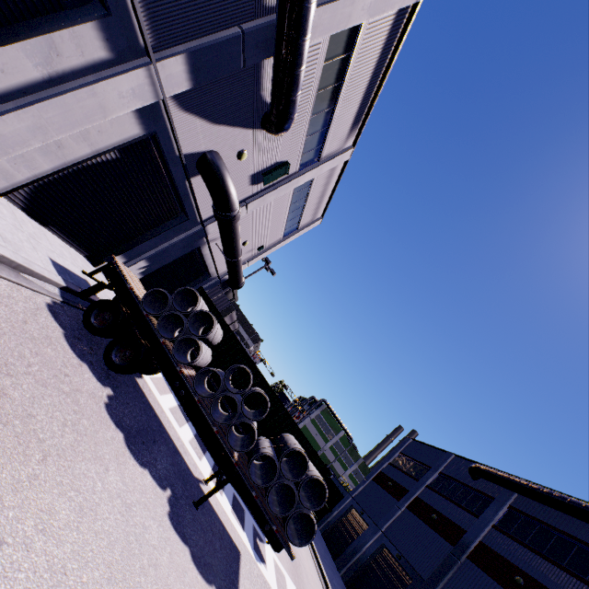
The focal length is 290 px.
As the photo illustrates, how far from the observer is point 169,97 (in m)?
8.19

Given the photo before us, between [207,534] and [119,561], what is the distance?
154 inches

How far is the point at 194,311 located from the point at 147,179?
5.36 metres

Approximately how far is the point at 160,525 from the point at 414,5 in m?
17.5

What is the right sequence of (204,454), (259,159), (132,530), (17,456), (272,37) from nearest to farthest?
(17,456) < (132,530) < (272,37) < (204,454) < (259,159)

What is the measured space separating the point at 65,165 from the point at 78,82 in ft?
7.77

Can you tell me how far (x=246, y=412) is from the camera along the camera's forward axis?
8.97 meters

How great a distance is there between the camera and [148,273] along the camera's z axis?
51.0ft

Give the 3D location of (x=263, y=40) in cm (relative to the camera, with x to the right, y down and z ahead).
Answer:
(-86, -710, 825)

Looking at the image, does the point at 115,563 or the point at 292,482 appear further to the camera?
the point at 292,482

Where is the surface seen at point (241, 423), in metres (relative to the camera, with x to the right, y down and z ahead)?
(-2.46, 6.02, 13.71)

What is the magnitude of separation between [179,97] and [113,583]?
10540mm

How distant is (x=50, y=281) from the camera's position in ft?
25.2

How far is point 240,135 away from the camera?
1113 centimetres

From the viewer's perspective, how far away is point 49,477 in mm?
4160

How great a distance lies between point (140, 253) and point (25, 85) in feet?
26.3

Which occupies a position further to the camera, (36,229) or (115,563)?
(36,229)

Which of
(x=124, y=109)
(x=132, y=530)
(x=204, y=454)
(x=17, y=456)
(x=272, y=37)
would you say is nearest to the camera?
(x=17, y=456)

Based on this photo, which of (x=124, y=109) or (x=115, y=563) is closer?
(x=115, y=563)

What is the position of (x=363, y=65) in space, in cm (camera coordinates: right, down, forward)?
(285, -938, 1208)

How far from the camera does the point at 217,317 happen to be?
1630cm

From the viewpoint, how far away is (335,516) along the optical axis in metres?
32.8

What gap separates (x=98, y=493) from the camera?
4.87 meters
